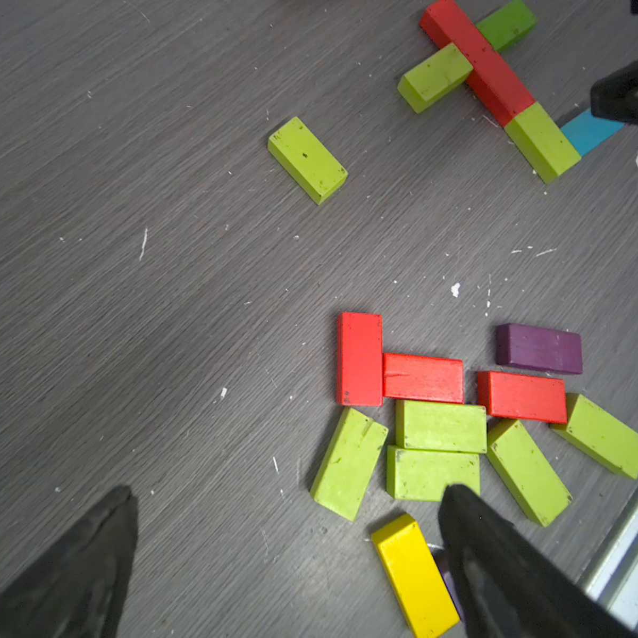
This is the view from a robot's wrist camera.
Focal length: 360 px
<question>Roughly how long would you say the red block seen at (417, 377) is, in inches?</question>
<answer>~2.2 in</answer>
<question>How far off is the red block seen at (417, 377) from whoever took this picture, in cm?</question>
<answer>~24.6 cm</answer>
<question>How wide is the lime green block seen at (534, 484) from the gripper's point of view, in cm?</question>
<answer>~3.3 cm</answer>
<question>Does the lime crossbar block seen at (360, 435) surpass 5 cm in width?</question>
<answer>no</answer>
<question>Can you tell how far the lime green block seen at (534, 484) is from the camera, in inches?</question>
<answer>~9.5 in</answer>
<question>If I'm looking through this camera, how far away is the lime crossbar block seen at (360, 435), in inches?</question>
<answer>~9.2 in</answer>
